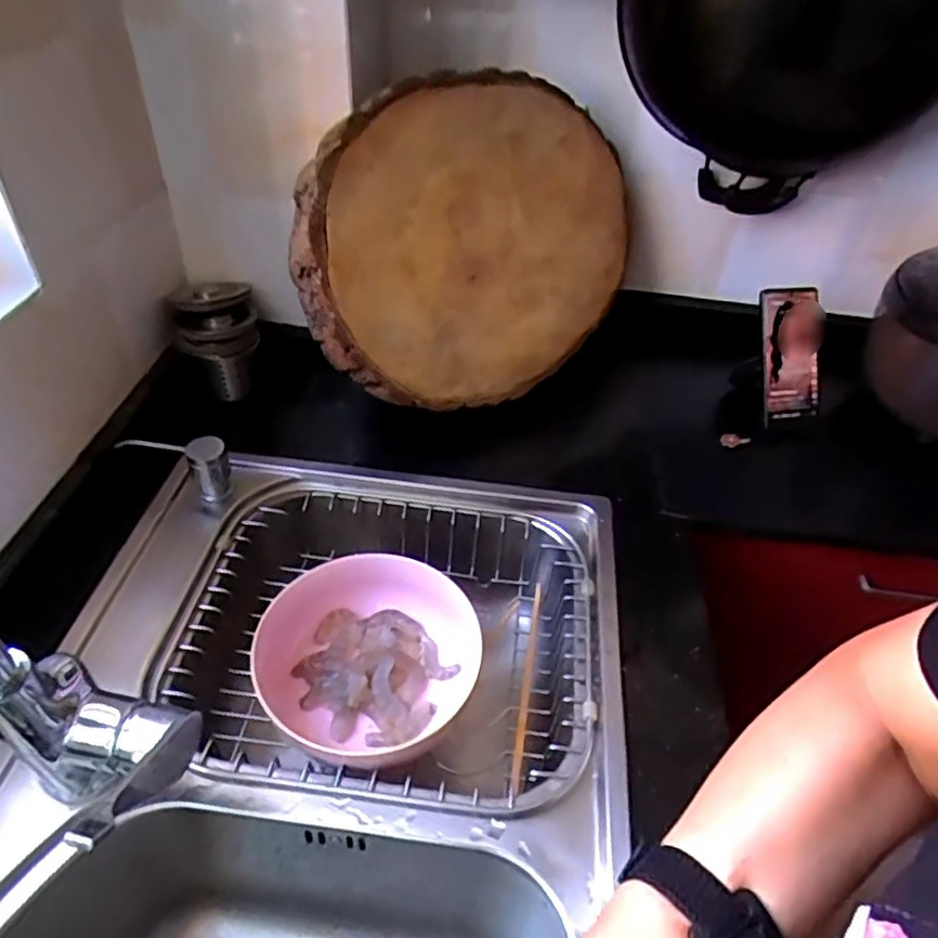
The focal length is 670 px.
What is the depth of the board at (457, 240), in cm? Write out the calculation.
Edges: (288, 249), (628, 247)
Real size across the line of sight ≈ 34.9 cm
Size in pixels = √((628 - 288)² + (249 - 247)²) = 340 px
Distance from the camera = focal length · real size / size in pixels = 670 · 34.9 / 340 = 68.8 cm
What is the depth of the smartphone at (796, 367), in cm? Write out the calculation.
Edges: (789, 287), (793, 419)
Real size across the line of sight ≈ 15.2 cm
Size in pixels = √((793 - 789)² + (419 - 287)²) = 132 px
Distance from the camera = focal length · real size / size in pixels = 670 · 15.2 / 132 = 77.2 cm
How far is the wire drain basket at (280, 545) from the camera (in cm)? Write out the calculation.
Edges: (149, 678), (597, 678)
Real size across the line of sight ≈ 40.6 cm
Size in pixels = 597 - 149 = 448 px
Distance from the camera = focal length · real size / size in pixels = 670 · 40.6 / 448 = 60.7 cm
